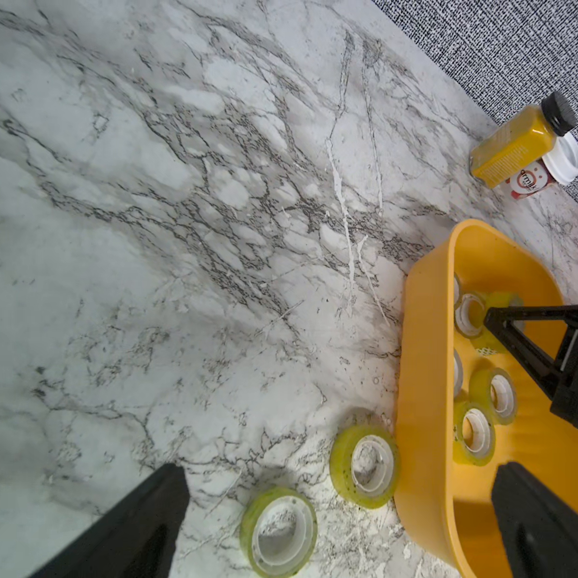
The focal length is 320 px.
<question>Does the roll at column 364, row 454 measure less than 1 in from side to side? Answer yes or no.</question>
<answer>No.</answer>
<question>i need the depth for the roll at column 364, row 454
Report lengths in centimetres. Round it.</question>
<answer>About 23 cm.</answer>
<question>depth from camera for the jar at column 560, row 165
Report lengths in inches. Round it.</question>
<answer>About 15 in.</answer>
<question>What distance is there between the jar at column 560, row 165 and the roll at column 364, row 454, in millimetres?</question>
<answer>About 371 mm.</answer>
